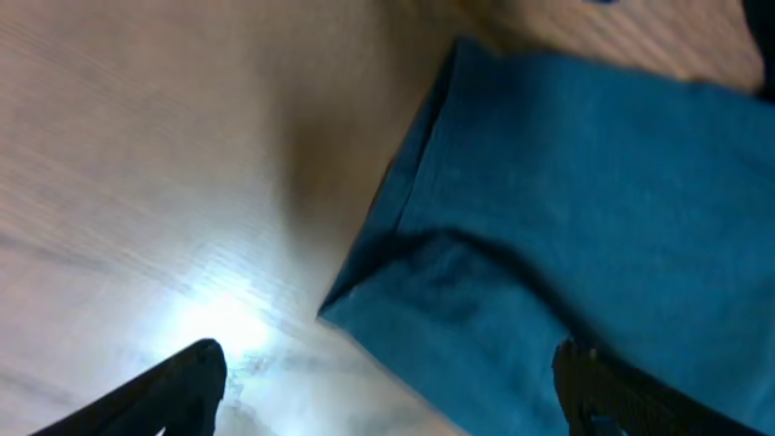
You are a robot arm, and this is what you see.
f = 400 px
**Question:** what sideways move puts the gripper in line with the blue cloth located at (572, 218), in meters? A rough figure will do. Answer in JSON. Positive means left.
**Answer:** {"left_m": -0.11}

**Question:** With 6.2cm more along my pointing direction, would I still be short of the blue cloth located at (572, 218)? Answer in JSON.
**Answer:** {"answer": true}

